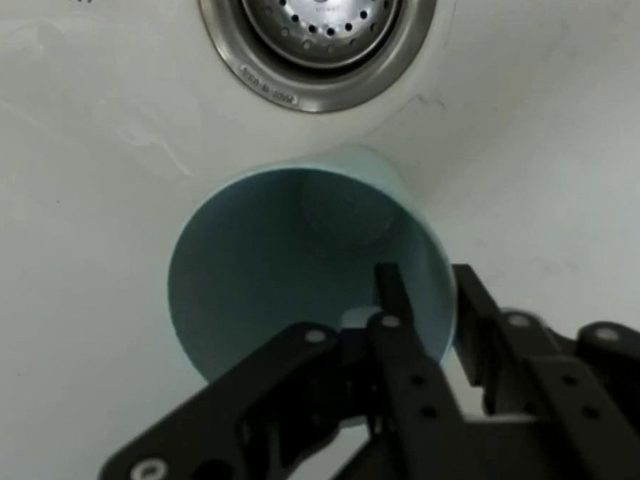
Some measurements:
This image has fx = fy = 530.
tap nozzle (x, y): Not in frame
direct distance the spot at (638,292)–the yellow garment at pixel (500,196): Not in frame
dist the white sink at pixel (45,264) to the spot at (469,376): 26.1 centimeters
